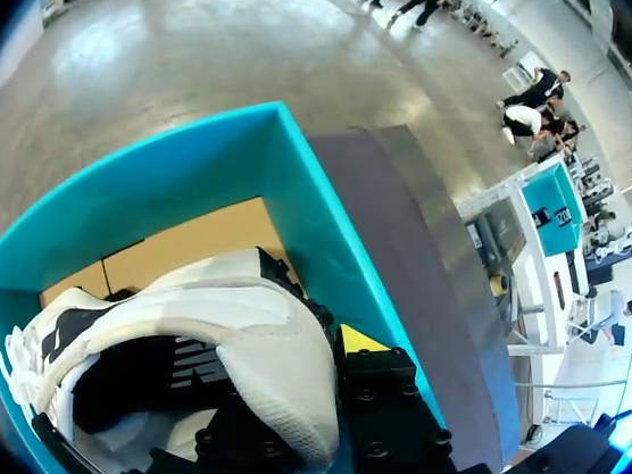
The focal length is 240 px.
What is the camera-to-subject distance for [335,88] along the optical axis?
151.1 cm

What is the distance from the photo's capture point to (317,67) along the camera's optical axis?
5.029ft

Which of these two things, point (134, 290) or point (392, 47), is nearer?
point (134, 290)

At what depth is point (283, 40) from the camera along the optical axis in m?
1.541

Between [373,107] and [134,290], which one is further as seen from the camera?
[373,107]

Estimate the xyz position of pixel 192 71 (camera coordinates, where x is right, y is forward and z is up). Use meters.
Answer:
(-0.869, 1.202, 1.148)

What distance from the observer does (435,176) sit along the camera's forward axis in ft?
1.267

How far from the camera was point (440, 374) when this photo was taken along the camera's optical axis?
28.1cm

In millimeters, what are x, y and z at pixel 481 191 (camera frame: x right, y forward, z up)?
(1468, 1740, 410)

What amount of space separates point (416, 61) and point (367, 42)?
68.5cm

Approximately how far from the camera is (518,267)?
156.4 centimetres

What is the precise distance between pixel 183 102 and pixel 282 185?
1440 millimetres

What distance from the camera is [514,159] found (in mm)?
2314

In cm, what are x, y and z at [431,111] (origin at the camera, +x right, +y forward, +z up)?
(106.2, 182.4, 117.1)

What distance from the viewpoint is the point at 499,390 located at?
0.312 m

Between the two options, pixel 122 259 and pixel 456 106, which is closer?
pixel 122 259

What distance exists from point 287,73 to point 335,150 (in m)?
1.534

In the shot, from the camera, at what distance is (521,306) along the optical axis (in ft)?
3.195

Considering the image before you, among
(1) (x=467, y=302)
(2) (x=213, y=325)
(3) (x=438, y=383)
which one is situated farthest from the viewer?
(1) (x=467, y=302)

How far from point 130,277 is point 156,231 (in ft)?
0.199

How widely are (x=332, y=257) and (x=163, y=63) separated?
6.596 feet

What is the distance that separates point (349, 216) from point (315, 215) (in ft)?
0.491

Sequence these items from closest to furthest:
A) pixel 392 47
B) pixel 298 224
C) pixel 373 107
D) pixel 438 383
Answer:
pixel 298 224, pixel 438 383, pixel 373 107, pixel 392 47
